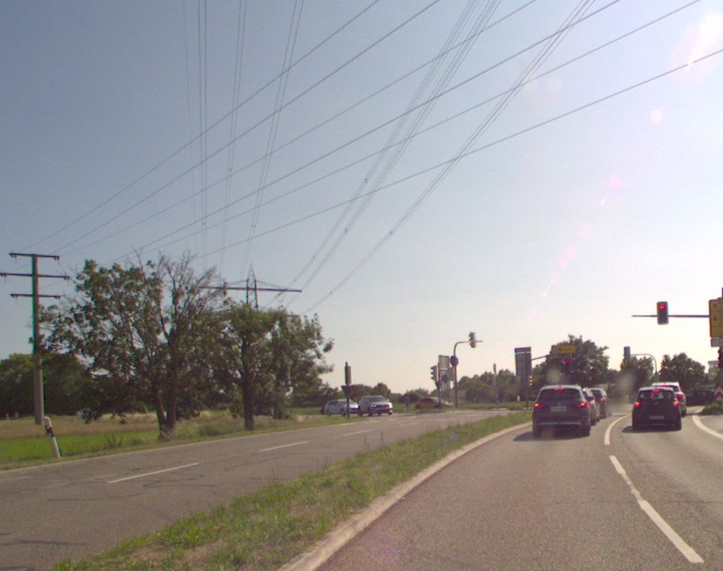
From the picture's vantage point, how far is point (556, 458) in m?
13.4

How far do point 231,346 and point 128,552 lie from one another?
25.3 m

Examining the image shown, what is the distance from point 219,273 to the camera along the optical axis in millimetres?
24775

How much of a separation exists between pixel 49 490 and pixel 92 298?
14482mm

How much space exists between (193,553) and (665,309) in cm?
3781

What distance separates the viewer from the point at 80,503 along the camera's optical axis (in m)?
9.83

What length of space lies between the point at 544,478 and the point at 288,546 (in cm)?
584

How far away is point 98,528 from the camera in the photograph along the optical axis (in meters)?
7.81

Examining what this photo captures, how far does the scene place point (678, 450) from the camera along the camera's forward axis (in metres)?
13.9

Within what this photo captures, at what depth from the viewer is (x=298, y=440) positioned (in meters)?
20.9

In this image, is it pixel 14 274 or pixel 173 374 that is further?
pixel 14 274

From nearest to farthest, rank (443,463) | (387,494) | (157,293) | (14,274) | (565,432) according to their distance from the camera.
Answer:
1. (387,494)
2. (443,463)
3. (565,432)
4. (157,293)
5. (14,274)

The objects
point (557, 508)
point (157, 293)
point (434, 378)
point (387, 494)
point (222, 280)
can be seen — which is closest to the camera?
point (557, 508)

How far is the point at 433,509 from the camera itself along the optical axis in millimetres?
8045

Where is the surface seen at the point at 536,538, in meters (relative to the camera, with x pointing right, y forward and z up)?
(1.71, 6.17, -2.43)

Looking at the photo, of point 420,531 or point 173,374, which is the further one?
point 173,374

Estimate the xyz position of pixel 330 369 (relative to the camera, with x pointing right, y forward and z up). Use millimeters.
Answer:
(-1282, 34073, -4135)

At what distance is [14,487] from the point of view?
471 inches

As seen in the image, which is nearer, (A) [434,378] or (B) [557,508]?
(B) [557,508]

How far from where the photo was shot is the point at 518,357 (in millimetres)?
68024

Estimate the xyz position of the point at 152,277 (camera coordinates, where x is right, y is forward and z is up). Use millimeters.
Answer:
(-7007, 25697, 118)

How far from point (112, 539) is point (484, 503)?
13.8 ft

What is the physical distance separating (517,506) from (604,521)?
4.48ft
